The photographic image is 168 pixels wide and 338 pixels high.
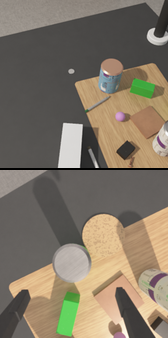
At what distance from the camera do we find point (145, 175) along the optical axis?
0.918 feet

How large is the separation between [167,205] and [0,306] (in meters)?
0.474

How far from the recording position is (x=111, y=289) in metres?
0.286

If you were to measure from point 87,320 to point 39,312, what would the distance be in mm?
121

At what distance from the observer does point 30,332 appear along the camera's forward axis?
30.7 cm

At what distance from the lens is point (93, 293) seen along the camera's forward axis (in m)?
0.297

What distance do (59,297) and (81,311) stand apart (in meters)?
0.067

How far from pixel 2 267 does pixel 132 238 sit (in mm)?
324

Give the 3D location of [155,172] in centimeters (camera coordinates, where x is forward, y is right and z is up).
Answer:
(27.9, 17.0, 19.2)

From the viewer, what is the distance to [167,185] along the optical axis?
0.280m

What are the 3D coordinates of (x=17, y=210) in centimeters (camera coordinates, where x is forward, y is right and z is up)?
(29.2, -15.7, 10.3)

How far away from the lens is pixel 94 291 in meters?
0.297

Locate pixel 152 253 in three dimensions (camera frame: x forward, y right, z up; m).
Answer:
(0.289, 0.168, 0.000)

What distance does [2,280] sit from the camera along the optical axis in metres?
0.301

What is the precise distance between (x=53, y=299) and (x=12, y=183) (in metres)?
1.047

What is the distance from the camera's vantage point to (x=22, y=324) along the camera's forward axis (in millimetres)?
306

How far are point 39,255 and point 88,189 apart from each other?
7.66 inches

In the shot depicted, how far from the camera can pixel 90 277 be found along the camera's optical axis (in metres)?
0.295
